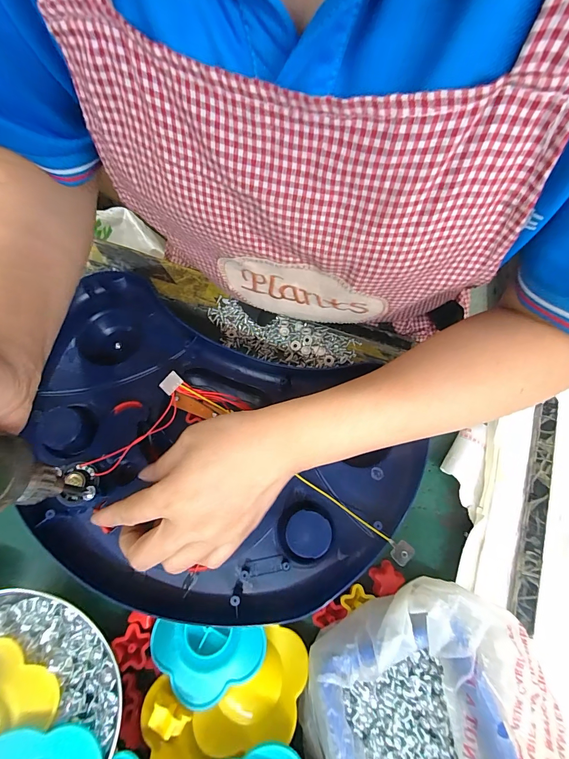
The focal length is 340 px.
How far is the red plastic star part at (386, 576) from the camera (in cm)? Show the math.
Endpoints: (372, 594), (402, 573)
Real size ≈ 2.8 cm
Size in pixels = √((402 − 372)² + (594 − 573)²) = 37 px
Distance = focal length × real size / size in pixels = 340 × 2.8 / 37 = 25.7 cm
